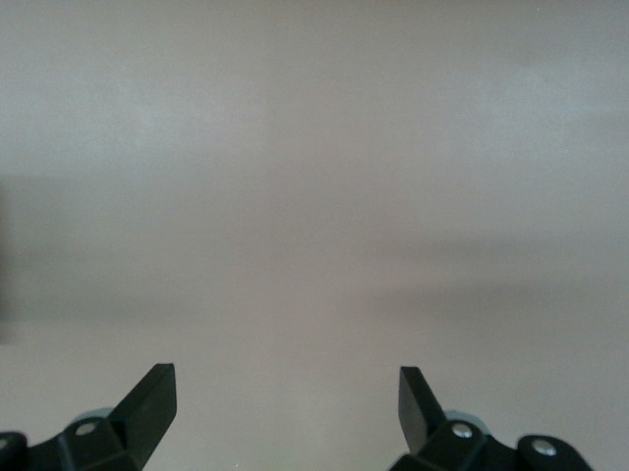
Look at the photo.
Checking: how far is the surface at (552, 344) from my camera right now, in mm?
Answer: 581 millimeters
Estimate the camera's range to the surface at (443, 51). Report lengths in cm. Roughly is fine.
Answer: 51 centimeters
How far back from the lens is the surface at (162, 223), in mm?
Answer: 543 millimeters
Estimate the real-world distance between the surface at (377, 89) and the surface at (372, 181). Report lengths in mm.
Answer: 123 millimeters
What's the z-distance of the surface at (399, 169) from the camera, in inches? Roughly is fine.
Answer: 21 inches
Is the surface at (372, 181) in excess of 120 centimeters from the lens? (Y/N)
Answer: N
